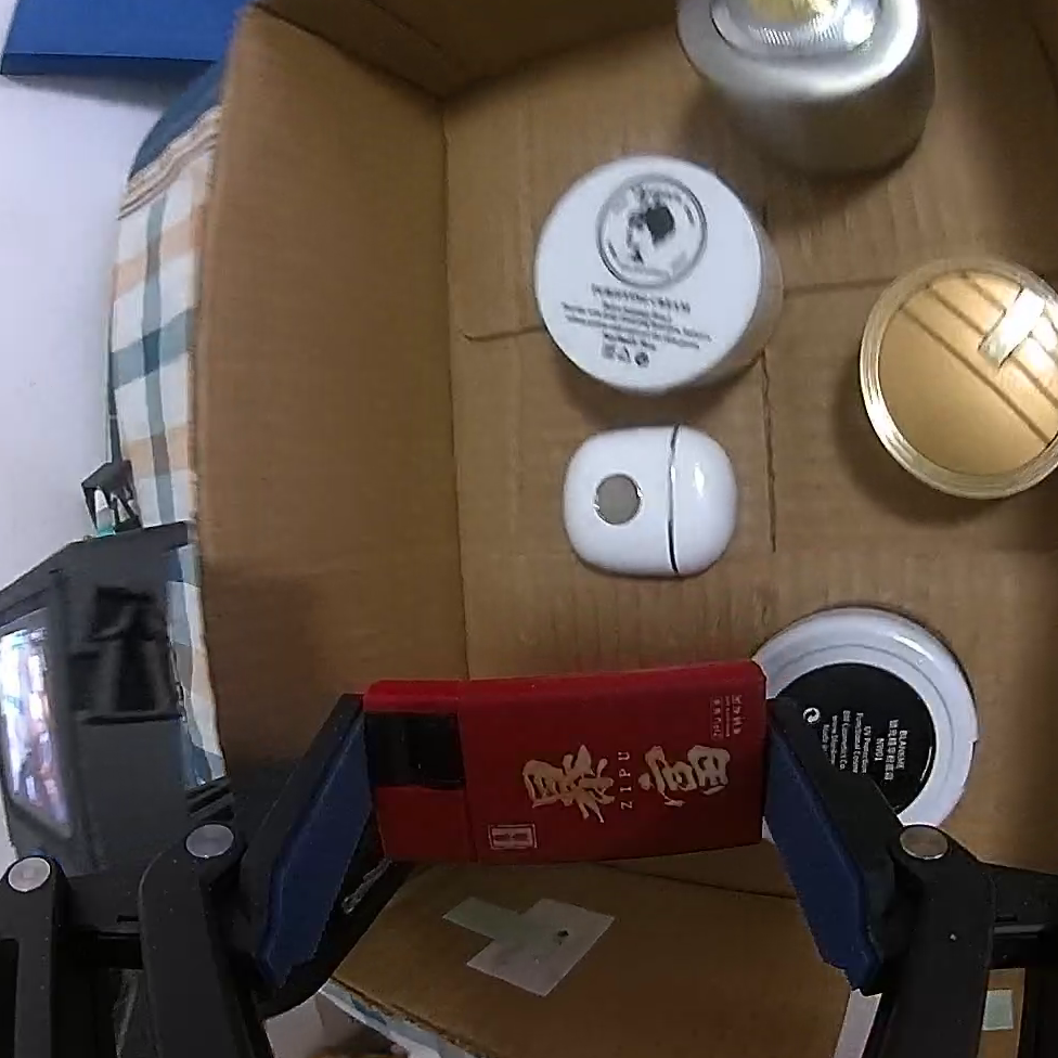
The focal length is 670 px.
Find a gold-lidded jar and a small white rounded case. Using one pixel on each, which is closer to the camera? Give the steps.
Gold-lidded jar: pixel (973, 378), depth ≈ 14.3 cm
Small white rounded case: pixel (648, 503), depth ≈ 19.9 cm
Comparison: 14.3 < 19.9
Closer: gold-lidded jar
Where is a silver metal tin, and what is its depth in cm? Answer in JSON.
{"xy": [809, 59], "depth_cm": 12.6}
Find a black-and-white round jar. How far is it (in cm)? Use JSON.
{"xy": [879, 736], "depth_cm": 15.9}
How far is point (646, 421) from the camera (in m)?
0.22
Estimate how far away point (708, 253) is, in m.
0.17
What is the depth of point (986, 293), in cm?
13.8
